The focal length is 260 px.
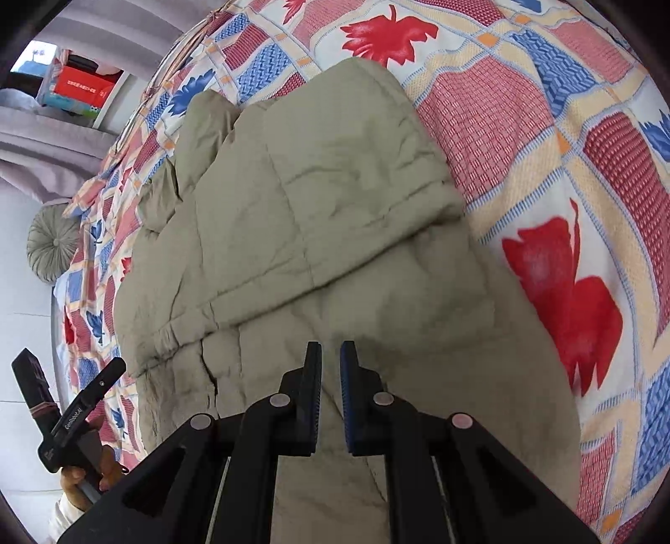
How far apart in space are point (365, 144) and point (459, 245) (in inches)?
3.40

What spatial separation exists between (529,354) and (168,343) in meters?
0.321

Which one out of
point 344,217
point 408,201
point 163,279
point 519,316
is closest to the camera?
point 519,316

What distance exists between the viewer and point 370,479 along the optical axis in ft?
0.428

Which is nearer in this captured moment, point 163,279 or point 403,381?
point 403,381

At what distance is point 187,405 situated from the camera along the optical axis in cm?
24.3

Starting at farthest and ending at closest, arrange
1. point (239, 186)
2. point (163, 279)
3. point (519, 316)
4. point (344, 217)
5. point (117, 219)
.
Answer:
point (117, 219) → point (163, 279) → point (239, 186) → point (344, 217) → point (519, 316)

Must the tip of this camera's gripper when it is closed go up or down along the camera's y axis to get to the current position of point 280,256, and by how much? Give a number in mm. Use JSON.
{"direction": "up", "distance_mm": 56}

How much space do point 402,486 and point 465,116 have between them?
0.655 feet

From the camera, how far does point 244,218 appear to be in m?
0.185

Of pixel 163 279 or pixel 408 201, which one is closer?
pixel 408 201

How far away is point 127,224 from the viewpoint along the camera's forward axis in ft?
1.403

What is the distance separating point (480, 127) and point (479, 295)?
11.5cm

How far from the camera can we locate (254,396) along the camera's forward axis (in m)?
0.184

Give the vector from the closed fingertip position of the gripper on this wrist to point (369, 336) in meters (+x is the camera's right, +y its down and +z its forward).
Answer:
(0.021, -0.009, 0.008)

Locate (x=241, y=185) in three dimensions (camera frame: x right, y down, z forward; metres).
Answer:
(-0.071, -0.083, 0.193)

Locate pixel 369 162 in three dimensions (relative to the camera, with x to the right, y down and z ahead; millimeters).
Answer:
(25, -75, 142)

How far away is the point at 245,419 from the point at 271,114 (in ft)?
0.774

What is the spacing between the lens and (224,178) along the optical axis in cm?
20.9

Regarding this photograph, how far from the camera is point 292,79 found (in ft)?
0.802

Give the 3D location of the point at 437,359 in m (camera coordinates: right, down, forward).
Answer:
(0.055, 0.037, 0.118)

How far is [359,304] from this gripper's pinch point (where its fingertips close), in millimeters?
33

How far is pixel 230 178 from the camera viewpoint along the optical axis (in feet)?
0.669

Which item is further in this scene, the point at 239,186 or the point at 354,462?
the point at 239,186

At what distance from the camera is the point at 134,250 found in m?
0.355

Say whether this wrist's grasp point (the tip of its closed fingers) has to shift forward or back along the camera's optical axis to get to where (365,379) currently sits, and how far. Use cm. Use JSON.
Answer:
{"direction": "back", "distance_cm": 3.6}

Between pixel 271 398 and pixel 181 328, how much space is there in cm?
19.9
